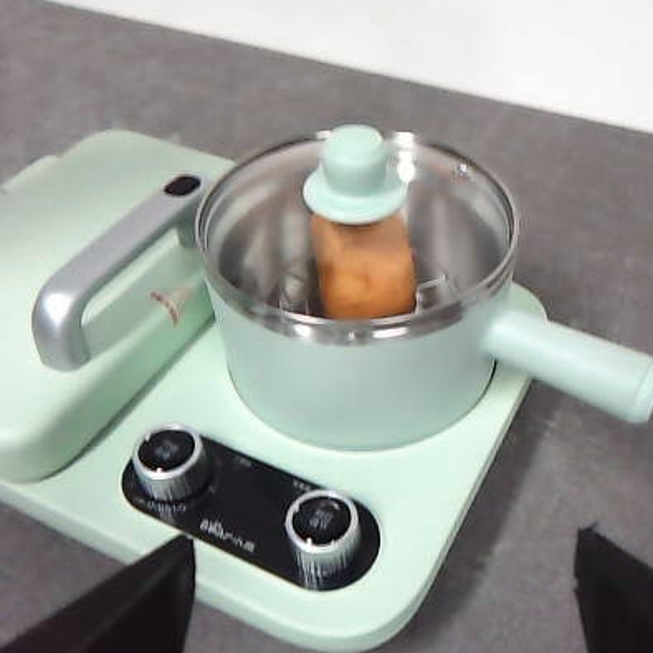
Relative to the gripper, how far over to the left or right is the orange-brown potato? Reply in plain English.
1.0 cm to the left to line up with the orange-brown potato.

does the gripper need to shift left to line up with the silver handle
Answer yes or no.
yes

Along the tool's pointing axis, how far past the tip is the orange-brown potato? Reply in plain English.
Around 24.9 cm to go.

